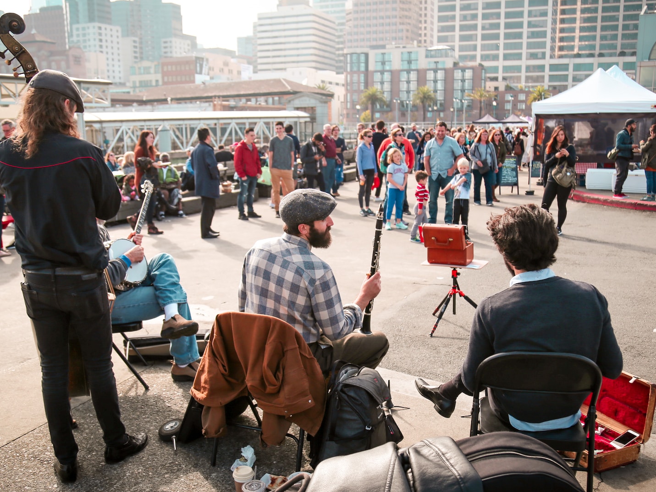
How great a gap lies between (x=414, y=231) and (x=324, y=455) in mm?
7229

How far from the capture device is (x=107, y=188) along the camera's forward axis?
2.89m

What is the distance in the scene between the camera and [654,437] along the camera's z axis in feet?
11.5

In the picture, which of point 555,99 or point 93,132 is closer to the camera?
point 555,99

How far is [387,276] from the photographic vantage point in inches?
291

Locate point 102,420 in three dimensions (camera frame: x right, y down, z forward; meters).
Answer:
(-1.28, 0.99, 3.10)

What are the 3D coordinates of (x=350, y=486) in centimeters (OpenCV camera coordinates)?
(5, 51, 117)

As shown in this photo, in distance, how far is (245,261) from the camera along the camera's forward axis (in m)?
3.17

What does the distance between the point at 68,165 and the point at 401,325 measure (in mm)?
3676

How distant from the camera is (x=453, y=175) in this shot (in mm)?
10645

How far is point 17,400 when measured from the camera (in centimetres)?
394

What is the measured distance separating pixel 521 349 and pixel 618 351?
1.60ft

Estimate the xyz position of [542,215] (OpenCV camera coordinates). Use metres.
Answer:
(1.04, -0.15, 2.69)

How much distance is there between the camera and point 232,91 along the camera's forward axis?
72747 millimetres

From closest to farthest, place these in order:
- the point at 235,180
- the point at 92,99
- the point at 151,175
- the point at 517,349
the point at 517,349 < the point at 151,175 < the point at 235,180 < the point at 92,99

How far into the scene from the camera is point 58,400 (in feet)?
9.65

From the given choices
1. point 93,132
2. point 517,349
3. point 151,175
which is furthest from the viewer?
point 93,132

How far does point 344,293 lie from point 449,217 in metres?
4.29

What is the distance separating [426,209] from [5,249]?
7198 mm

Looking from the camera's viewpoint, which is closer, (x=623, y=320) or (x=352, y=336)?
(x=352, y=336)

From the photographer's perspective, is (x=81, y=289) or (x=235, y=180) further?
(x=235, y=180)

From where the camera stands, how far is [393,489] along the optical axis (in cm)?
114

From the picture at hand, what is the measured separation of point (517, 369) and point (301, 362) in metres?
1.02
